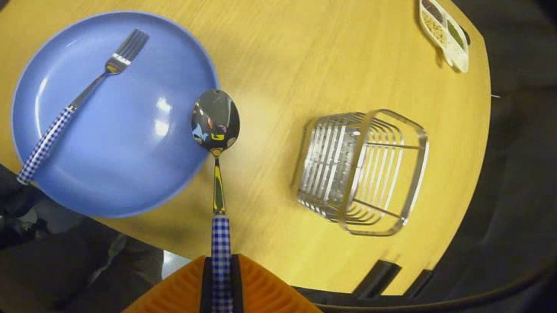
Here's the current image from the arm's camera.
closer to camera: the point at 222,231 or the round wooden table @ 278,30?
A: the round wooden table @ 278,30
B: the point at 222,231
B
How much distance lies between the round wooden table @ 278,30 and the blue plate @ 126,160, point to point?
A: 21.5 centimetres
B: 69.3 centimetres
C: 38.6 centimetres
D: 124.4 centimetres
A
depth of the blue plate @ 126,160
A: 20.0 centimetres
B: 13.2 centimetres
A
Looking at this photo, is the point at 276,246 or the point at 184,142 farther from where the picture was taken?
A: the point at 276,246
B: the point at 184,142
A
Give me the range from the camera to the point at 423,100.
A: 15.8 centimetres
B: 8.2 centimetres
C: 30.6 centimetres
C
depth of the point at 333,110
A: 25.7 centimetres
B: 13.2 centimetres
A
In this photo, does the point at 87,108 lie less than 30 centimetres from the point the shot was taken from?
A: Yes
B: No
A
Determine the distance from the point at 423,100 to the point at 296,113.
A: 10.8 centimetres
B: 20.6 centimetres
B
